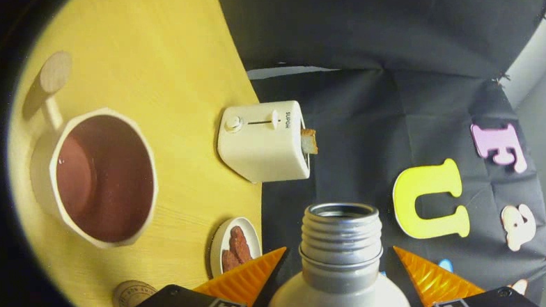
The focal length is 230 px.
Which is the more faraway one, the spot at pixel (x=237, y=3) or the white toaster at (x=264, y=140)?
spot at pixel (x=237, y=3)
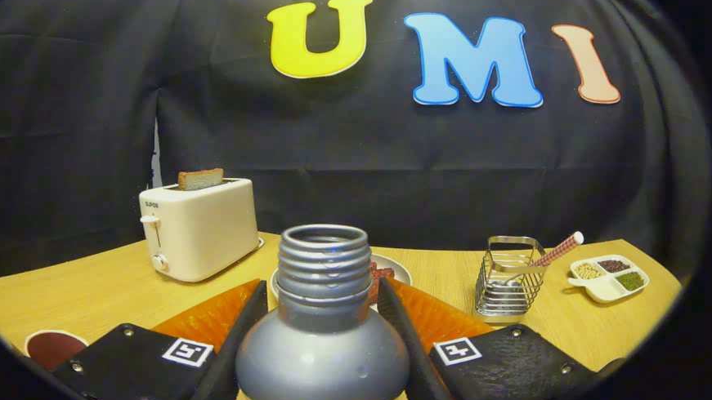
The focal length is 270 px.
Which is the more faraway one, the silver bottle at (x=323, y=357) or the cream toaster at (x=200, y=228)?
cream toaster
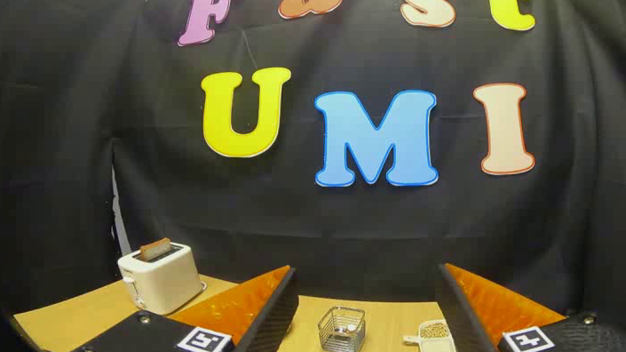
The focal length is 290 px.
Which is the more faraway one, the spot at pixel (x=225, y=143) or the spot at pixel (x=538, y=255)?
spot at pixel (x=225, y=143)
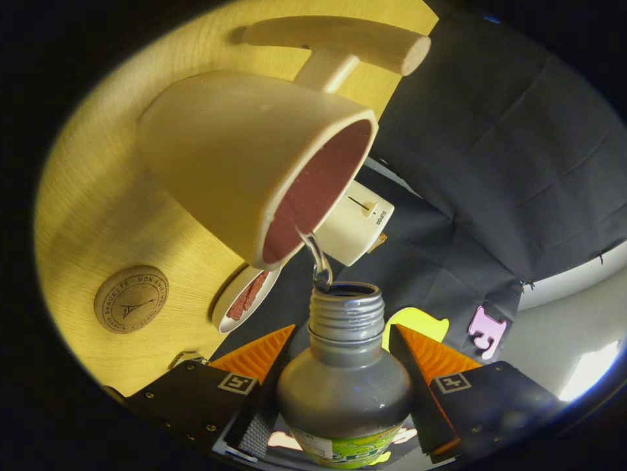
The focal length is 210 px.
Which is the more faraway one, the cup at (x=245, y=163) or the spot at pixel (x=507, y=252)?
spot at pixel (x=507, y=252)
